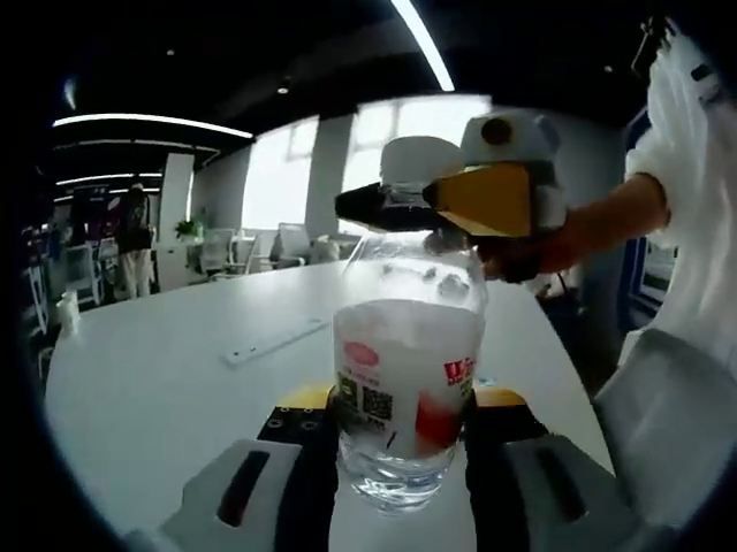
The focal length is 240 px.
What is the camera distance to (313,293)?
0.787 meters

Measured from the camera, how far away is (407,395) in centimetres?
7.3

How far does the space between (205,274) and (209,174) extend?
3.836 metres

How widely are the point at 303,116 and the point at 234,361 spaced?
3.902 m

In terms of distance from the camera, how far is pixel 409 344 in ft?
0.236

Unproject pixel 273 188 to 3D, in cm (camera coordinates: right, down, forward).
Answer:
(-195.0, -156.5, 344.9)

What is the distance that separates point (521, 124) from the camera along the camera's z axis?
12.8 centimetres

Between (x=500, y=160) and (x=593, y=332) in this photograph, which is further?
(x=593, y=332)

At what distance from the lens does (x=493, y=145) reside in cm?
14.8

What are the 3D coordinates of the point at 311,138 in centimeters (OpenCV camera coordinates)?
(-119.4, -213.8, 300.4)

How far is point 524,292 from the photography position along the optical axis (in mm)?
1143

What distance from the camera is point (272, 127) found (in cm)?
320.1

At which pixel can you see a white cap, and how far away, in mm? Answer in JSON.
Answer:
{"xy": [417, 161], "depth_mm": 69}

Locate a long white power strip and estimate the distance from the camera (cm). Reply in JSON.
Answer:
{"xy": [276, 342], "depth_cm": 43.8}

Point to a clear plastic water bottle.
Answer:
(405, 380)

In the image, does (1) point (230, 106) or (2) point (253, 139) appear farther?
(2) point (253, 139)

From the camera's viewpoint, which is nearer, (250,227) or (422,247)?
(422,247)

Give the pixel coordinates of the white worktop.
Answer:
(173, 380)

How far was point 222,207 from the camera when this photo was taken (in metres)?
4.091

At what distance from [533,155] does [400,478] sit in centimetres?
20.3

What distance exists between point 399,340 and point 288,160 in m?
4.063
